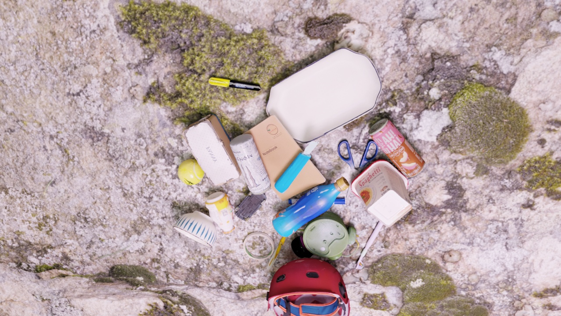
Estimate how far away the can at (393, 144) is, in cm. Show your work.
Edges: (375, 123), (418, 173)
Physical size ≈ 15.6 cm
Apparent size = √((418 - 375)² + (173 - 123)²) = 66 px
Focal length ≈ 400 px
Distance from the camera = focal length × physical size / apparent size = 400 × 15.6 / 66 = 94.5 cm
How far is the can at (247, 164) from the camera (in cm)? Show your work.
Edges: (238, 135), (262, 193)
Physical size ≈ 15.4 cm
Apparent size = √((262 - 238)² + (193 - 135)²) = 63 px
Distance from the camera = focal length × physical size / apparent size = 400 × 15.4 / 63 = 97.8 cm
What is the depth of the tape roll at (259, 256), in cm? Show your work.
Edges: (243, 245), (274, 245)
Physical size ≈ 8.8 cm
Apparent size = 274 - 243 = 31 px
Distance from the camera = focal length × physical size / apparent size = 400 × 8.8 / 31 = 113.5 cm
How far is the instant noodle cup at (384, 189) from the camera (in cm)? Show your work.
Edges: (364, 169), (405, 214)
Physical size ≈ 14.3 cm
Apparent size = √((405 - 364)² + (214 - 169)²) = 61 px
Distance from the camera = focal length × physical size / apparent size = 400 × 14.3 / 61 = 93.8 cm
